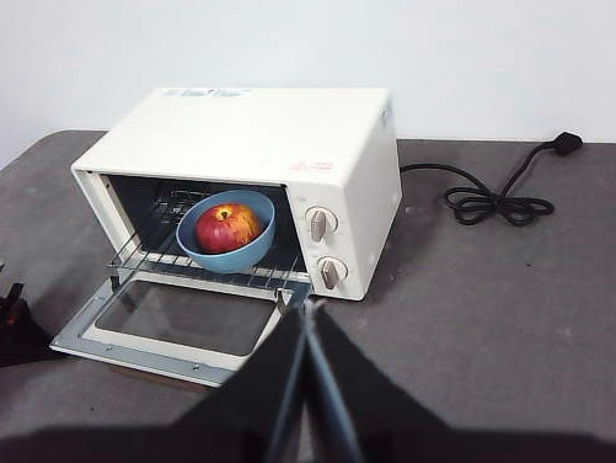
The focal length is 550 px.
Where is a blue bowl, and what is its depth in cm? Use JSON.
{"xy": [240, 259], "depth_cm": 62.3}
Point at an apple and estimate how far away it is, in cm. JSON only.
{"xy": [226, 227], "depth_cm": 64.0}
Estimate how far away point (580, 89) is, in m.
0.82
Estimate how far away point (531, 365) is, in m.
0.59
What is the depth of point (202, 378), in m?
0.61
